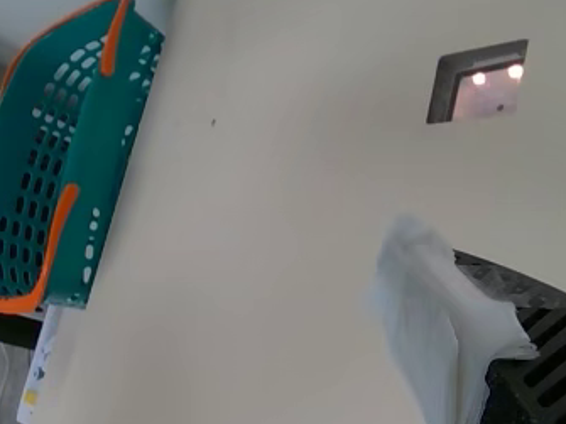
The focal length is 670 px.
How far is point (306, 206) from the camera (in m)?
0.508
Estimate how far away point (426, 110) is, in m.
0.451
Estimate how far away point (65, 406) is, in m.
0.680
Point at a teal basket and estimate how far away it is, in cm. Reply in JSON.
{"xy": [75, 61], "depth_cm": 91.7}
